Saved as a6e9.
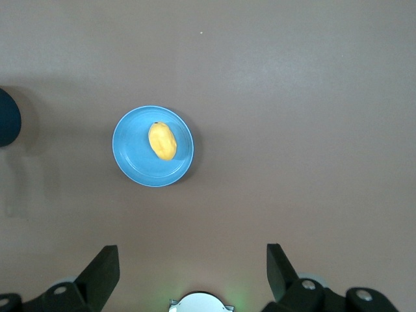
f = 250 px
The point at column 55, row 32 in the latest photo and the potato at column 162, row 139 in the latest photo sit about 363 millimetres from each other.
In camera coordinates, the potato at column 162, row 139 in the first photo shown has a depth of 548 millimetres.
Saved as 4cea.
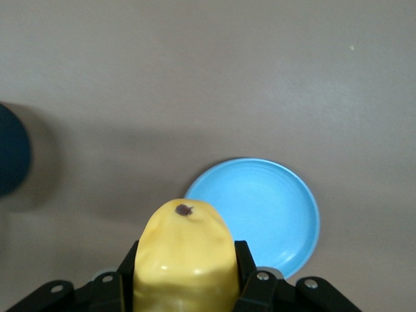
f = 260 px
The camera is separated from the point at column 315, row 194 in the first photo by 618 millimetres.
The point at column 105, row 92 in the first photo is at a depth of 601 millimetres.
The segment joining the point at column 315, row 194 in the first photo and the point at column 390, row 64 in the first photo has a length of 329 millimetres.
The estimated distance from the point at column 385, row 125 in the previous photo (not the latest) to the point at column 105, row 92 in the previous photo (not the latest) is 657 millimetres.
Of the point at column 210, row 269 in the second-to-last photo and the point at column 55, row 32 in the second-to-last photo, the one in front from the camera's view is the point at column 55, row 32 in the second-to-last photo.
